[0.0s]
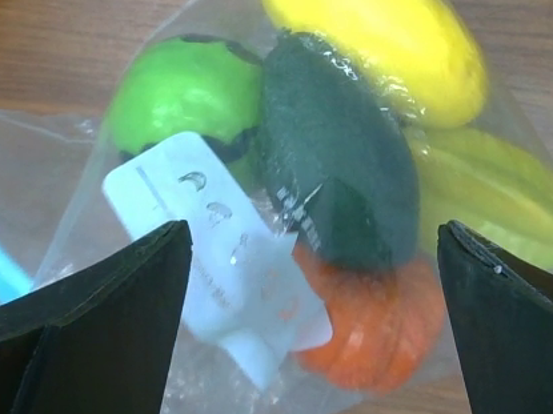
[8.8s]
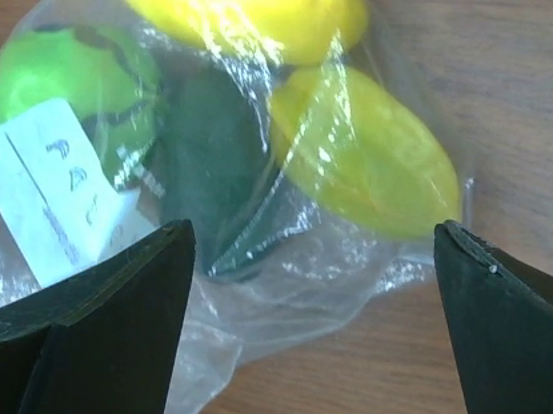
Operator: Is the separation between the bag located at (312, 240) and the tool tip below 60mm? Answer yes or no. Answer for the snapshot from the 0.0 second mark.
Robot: Yes
